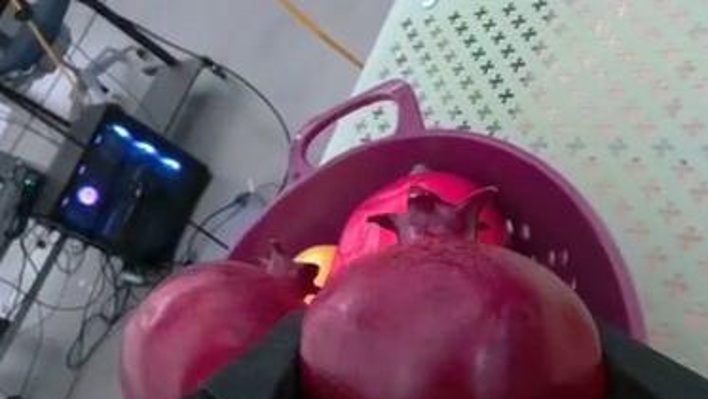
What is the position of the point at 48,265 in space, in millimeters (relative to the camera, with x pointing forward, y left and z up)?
(2358, 1151, -249)

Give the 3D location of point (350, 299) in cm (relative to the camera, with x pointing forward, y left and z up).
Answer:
(8.1, 0.0, -1.3)

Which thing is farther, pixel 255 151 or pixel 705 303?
pixel 255 151

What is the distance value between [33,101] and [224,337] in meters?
2.73

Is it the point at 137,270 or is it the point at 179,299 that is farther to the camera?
the point at 137,270

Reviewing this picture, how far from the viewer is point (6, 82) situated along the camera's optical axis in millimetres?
2565

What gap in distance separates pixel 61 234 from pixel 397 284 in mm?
2327

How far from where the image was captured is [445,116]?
27.0cm

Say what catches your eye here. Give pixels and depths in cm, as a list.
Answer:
- big dark red fruit (448, 375): 7.1 cm

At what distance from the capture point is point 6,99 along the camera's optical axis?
2.50 meters

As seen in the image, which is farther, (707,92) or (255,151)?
(255,151)

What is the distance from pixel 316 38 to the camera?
237.6 centimetres

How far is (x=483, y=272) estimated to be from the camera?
7.8cm

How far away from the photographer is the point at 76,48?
11.726 feet

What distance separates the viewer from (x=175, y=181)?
2346mm

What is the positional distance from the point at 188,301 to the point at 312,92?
83.59 inches

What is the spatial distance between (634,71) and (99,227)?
221.2 centimetres

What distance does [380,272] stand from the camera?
0.08 m
